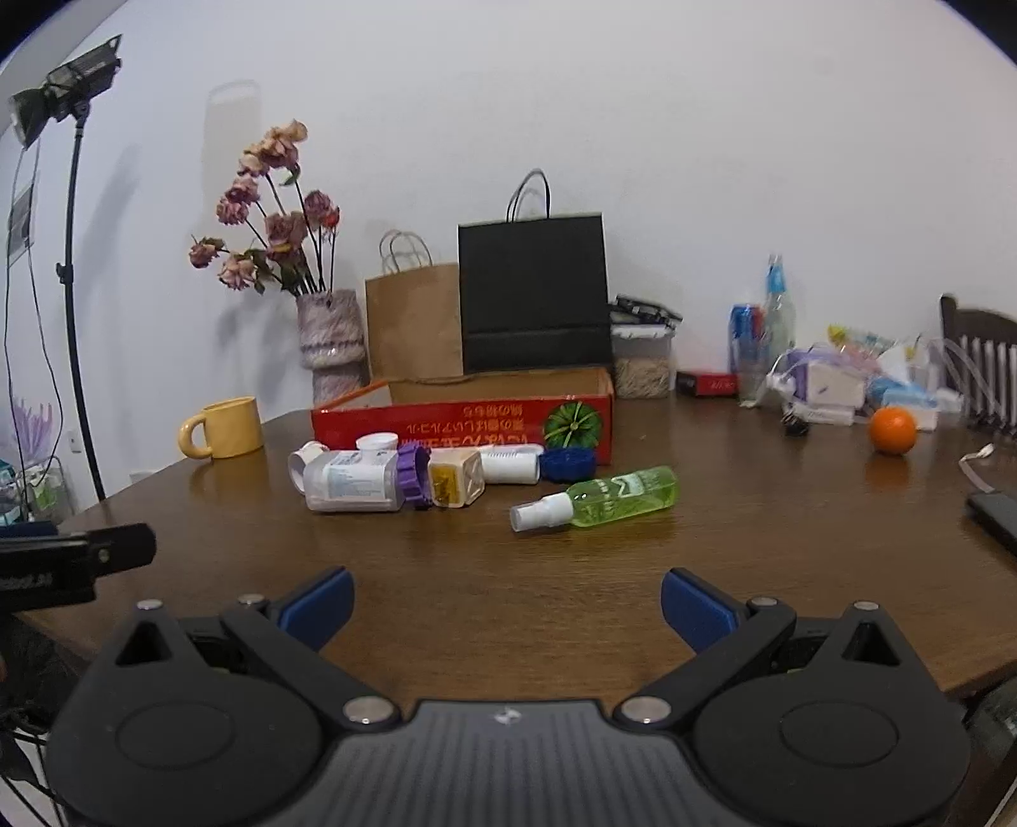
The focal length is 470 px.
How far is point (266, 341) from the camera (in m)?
0.98
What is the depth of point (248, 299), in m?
0.95
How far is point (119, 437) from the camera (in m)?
1.15
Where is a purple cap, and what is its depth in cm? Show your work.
Location: (411, 463)
Edges: (412, 442), (414, 506)
Span in pixels = sqrt((414 - 412)^2 + (506 - 442)^2) = 64 px
Actual span: about 5.3 cm
Depth = focal length * actual span / span in pixels = 470 * 5.3 / 64 = 38.9 cm
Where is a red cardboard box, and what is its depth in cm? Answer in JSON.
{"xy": [559, 409], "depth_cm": 45.9}
